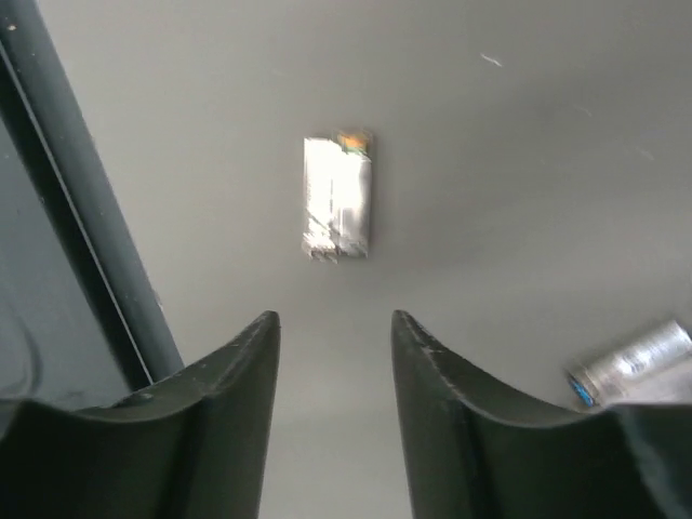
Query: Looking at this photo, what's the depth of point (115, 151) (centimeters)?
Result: The depth is 20.9 centimeters.
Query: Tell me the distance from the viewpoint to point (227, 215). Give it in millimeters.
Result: Approximately 214 millimeters.
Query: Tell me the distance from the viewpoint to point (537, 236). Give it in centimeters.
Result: Estimated at 19.9 centimeters.
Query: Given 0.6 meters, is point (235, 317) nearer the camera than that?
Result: yep
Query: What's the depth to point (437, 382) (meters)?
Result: Its depth is about 0.086 meters.
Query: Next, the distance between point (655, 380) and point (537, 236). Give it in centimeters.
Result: I get 9.6 centimeters.
